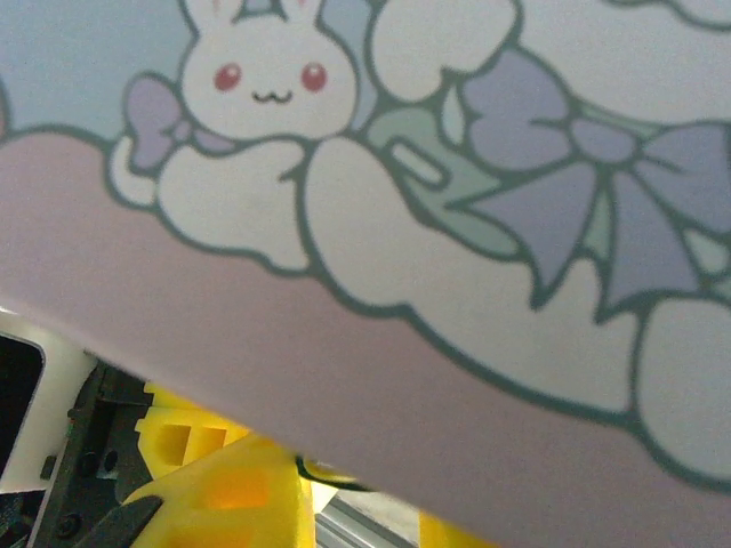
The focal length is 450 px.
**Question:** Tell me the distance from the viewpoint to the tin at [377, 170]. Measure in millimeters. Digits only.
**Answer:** 52

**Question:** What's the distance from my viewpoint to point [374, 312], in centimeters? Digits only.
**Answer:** 4.9

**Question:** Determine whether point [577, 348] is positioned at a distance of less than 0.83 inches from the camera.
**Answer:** no

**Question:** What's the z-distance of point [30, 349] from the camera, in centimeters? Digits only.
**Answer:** 12.4

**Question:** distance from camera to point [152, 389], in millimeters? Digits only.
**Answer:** 134

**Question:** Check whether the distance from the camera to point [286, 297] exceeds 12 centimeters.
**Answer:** no

